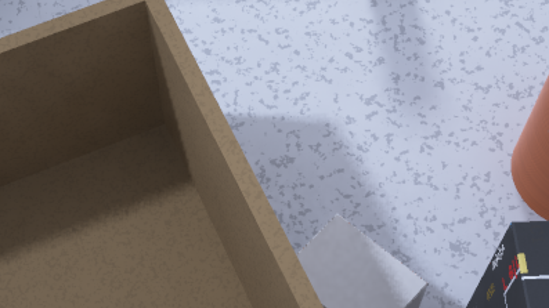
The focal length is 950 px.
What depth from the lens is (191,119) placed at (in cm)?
48.7

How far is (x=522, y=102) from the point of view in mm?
601

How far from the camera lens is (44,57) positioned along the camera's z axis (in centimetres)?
48.6

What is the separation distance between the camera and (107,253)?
1.775 feet

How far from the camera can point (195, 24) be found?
2.068 feet
